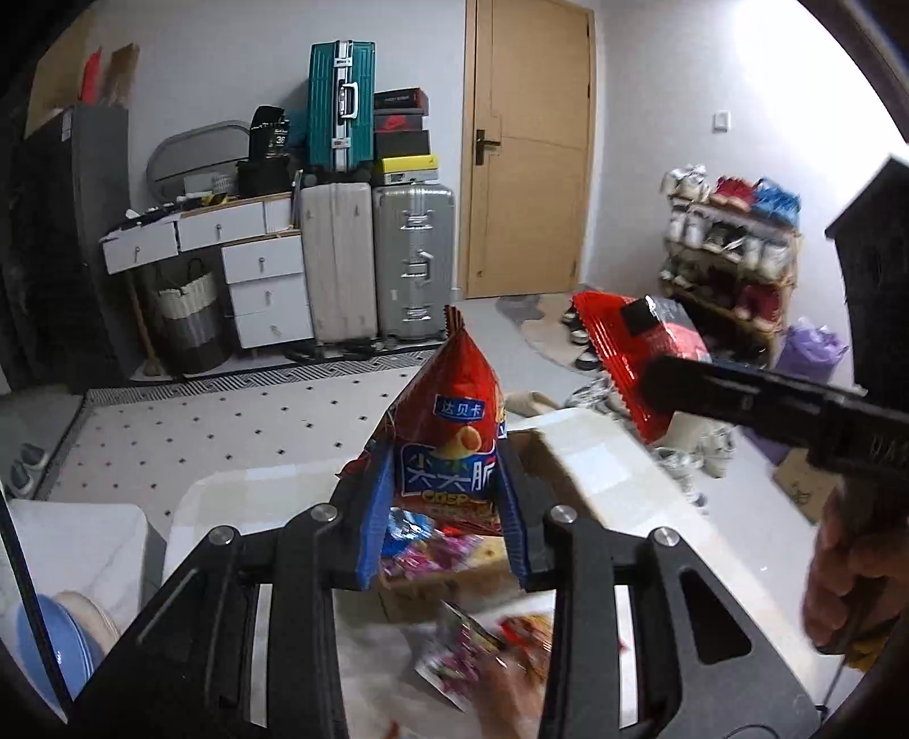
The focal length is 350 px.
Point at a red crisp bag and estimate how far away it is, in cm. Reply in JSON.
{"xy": [449, 414], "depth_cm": 10.2}
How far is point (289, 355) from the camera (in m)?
1.894
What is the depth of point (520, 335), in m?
2.265
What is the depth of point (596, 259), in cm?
282.2
